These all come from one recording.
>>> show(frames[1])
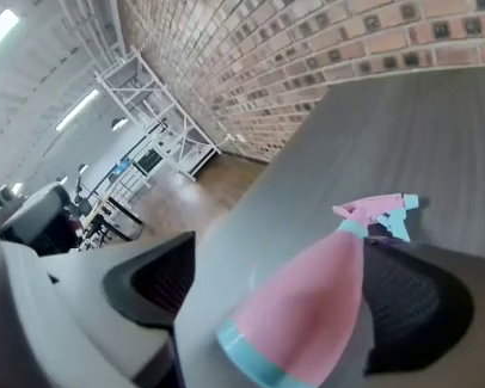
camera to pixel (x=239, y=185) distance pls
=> 1.82 meters
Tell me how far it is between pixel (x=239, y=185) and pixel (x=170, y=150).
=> 1.69 meters
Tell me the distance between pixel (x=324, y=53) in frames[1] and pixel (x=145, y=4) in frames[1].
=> 1.62 meters
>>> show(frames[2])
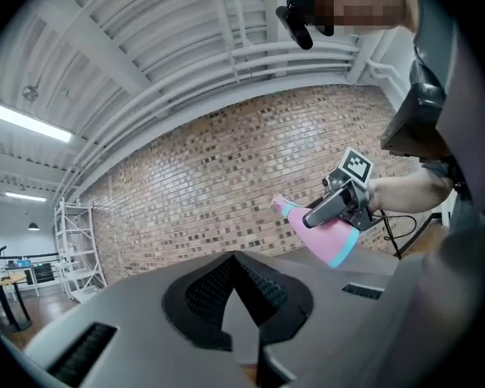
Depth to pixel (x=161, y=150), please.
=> 1.49 meters
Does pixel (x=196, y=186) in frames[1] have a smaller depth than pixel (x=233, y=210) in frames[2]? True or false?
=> false
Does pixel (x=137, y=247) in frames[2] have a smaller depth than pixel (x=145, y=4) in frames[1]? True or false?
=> false
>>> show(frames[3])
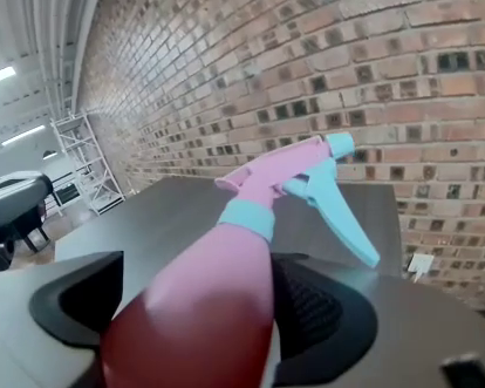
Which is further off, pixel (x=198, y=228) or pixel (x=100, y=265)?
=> pixel (x=198, y=228)
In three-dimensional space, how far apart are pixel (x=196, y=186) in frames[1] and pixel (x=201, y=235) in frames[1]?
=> 0.87 meters
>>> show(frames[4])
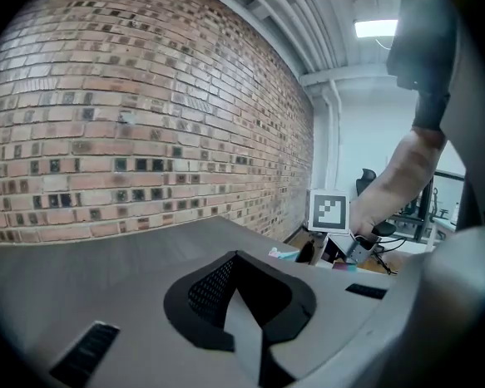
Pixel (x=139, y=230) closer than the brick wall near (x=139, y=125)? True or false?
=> false
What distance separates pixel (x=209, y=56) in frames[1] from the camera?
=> 0.92 meters
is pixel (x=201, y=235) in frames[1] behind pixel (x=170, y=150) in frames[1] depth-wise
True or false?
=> false
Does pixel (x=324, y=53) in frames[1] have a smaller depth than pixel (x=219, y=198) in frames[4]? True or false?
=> true
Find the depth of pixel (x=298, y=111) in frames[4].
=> 1.48 meters
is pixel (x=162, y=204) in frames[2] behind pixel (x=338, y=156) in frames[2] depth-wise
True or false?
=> true
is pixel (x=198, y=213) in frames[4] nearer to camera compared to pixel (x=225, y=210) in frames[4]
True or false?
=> true
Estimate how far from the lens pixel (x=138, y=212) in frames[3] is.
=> 0.73 meters
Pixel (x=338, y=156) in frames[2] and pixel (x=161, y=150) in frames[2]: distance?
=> 2.20 meters
